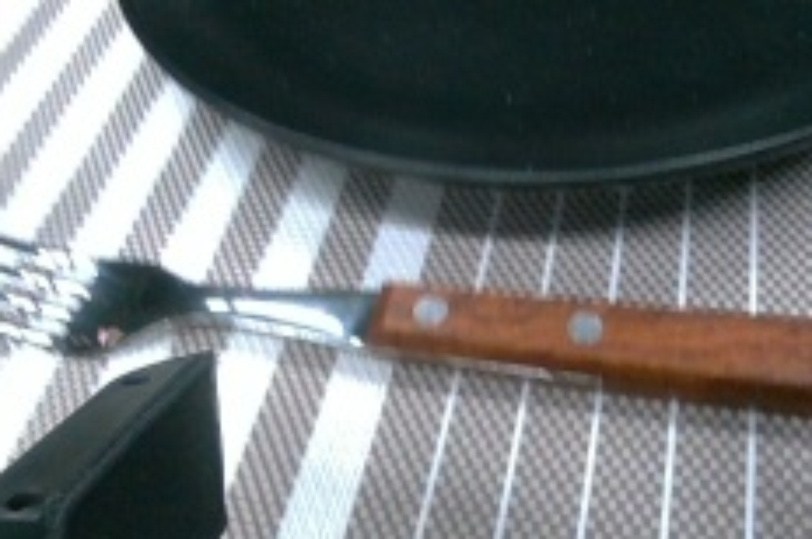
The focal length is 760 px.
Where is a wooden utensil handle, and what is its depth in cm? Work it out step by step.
Location: (701, 355)
Opposite edges: (670, 392), (677, 312)
Span in the image = sqrt((677 - 670)^2 + (392 - 312)^2) = 80 px
Real span: about 1.4 cm
Distance from the camera = focal length * real span / span in the image = 760 * 1.4 / 80 = 13.3 cm
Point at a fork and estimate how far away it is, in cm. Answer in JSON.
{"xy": [47, 299], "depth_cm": 16.0}
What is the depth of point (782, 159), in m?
0.156
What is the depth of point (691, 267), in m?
0.146
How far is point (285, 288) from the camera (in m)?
0.154
